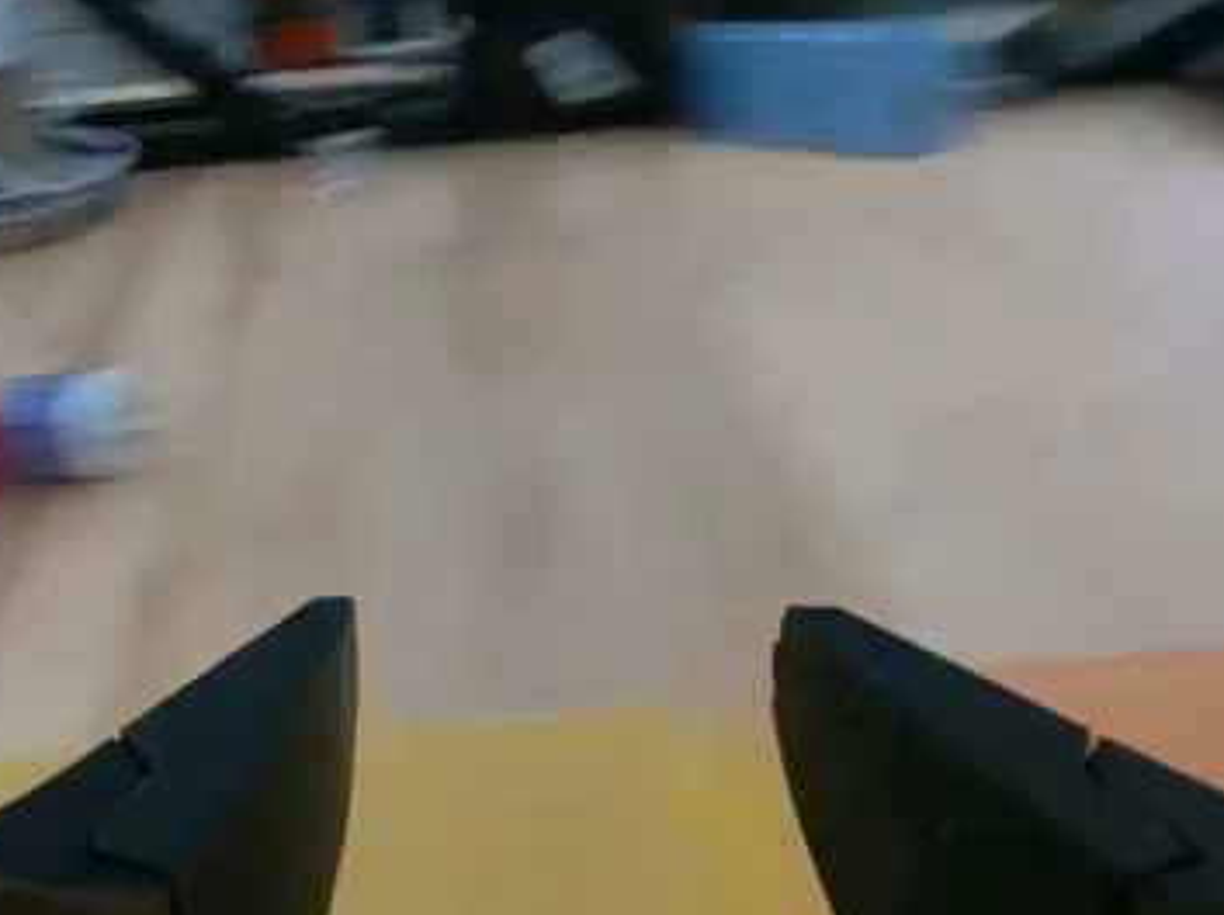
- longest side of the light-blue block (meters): 0.14
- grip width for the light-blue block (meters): 0.06
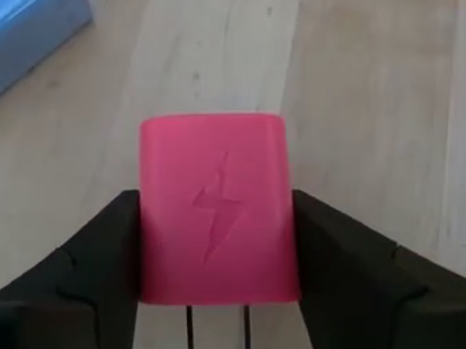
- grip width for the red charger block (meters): 0.03
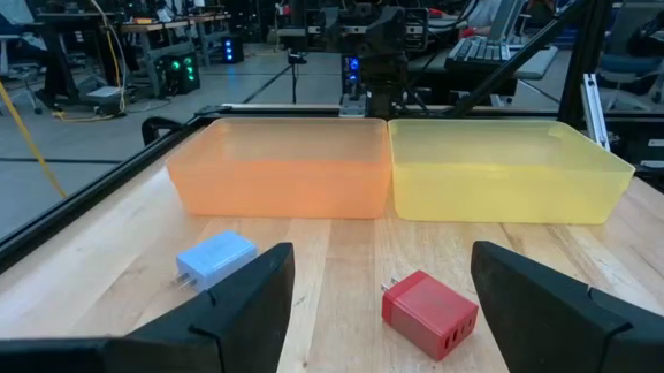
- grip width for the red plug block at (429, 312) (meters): 0.06
